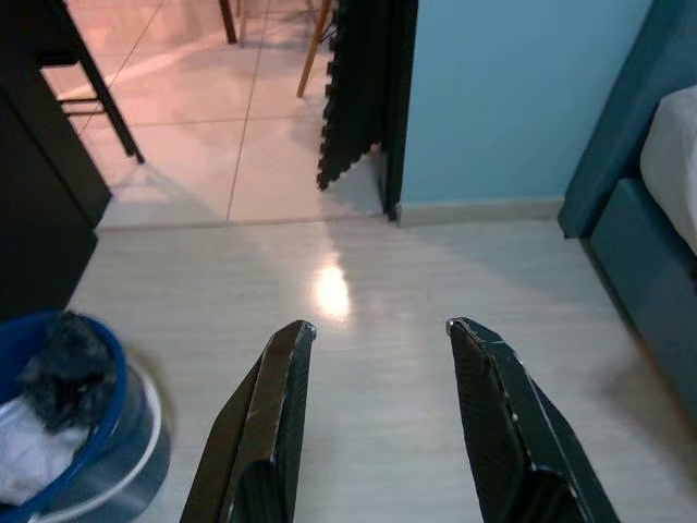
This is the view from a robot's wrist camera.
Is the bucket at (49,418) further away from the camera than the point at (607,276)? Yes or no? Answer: no
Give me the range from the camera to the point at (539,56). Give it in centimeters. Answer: 83.4 centimeters
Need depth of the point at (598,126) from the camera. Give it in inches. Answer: 36.7 inches
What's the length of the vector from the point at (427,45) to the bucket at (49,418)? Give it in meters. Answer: 0.875 meters
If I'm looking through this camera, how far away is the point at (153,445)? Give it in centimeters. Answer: 65.0 centimeters
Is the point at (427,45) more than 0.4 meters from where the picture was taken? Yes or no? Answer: yes
